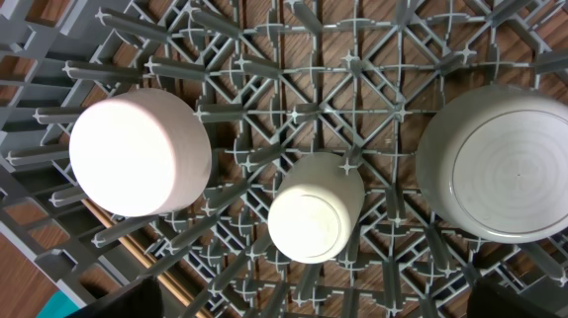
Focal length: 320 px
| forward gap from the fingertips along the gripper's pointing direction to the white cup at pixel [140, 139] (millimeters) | 169 |
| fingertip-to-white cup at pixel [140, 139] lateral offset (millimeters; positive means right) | -139 |
